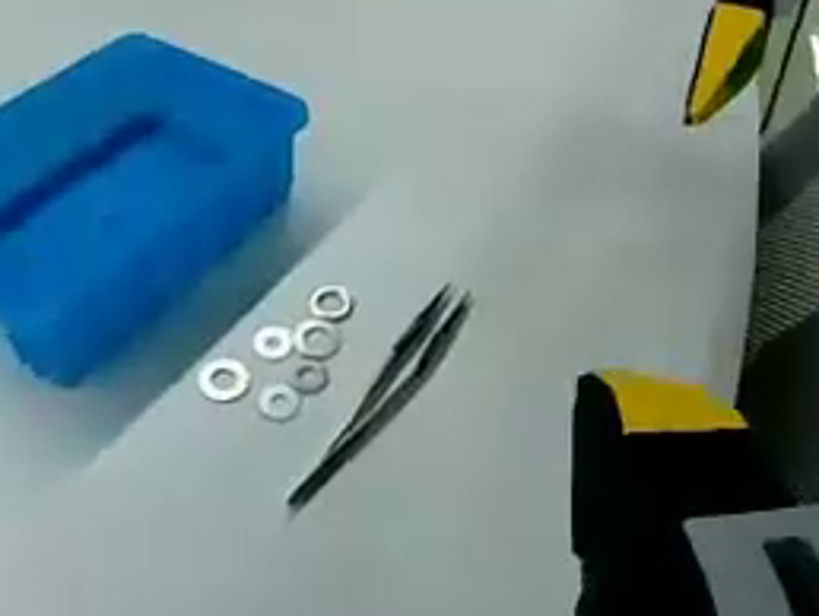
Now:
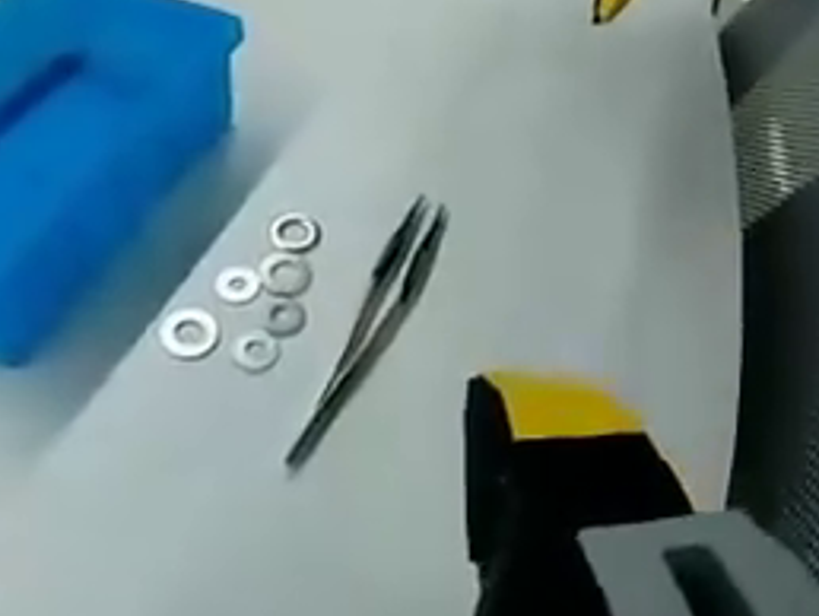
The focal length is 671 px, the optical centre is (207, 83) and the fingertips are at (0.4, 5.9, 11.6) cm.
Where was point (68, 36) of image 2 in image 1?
[151, 98]
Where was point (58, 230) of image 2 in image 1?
[125, 271]
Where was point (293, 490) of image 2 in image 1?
[294, 528]
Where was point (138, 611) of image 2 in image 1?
[139, 612]
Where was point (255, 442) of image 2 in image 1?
[265, 483]
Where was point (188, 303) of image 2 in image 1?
[227, 353]
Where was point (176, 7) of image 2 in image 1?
[250, 86]
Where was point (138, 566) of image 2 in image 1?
[146, 574]
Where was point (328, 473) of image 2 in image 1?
[327, 516]
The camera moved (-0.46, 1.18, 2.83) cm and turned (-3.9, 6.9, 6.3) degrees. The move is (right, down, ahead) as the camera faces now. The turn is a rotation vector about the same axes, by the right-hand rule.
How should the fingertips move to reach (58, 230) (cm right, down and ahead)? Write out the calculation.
Match in image 1: (125, 271)
Lens distortion: too large to triangulate
Estimated depth ≈ 20.9 cm
Right of the camera ≈ -4.8 cm
Down from the camera ≈ 4.7 cm
Offset = (right, down, depth) − fingertips = (-4.8, 4.7, 20.9) − (0.4, 5.9, 11.6) = (-5.2, -1.2, 9.3) cm
Between the fingers? no
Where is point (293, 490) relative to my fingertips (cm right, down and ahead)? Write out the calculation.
Match in image 1: (294, 528)
Lens distortion: too large to triangulate
Estimated depth ≈ 17.4 cm
Right of the camera ≈ 2.6 cm
Down from the camera ≈ 12.3 cm
Offset = (right, down, depth) − fingertips = (2.6, 12.3, 17.4) − (0.4, 5.9, 11.6) = (2.2, 6.4, 5.8) cm
Between the fingers? no
